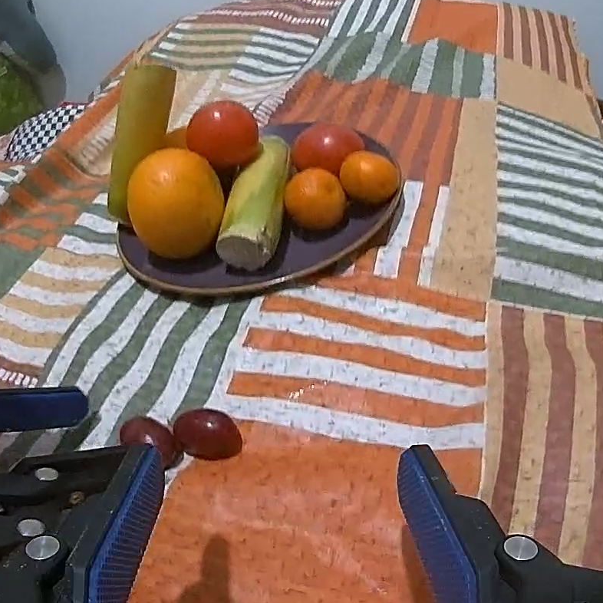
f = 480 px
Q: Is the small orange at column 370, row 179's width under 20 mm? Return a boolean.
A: false
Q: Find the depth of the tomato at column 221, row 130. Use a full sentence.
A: Seen from the camera, the tomato at column 221, row 130 lies at a depth of 271 mm.
